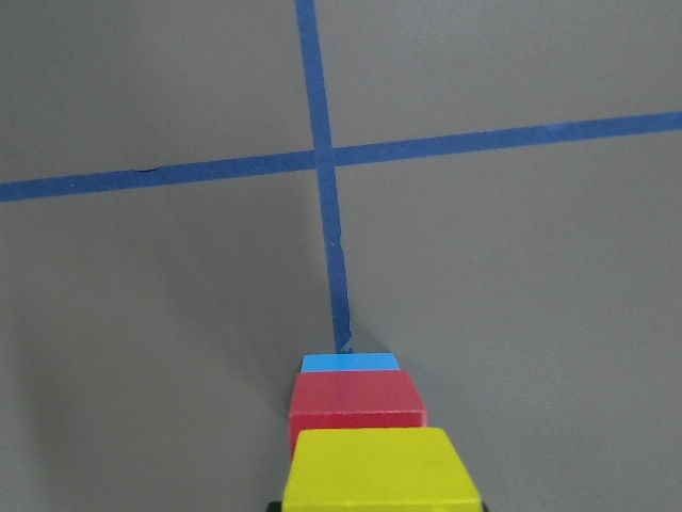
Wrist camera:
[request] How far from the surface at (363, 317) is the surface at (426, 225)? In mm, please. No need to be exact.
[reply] 62 mm
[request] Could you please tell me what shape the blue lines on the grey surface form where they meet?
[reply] The blue lines form a cross shape.
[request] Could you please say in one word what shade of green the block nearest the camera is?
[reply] Yellow
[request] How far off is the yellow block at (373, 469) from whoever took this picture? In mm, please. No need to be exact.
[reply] 144 mm
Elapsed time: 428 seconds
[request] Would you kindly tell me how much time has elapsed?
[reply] 428 seconds
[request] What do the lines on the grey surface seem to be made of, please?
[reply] They seem to be made of strips of adhesive tape.
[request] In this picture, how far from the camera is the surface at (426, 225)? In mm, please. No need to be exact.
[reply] 272 mm
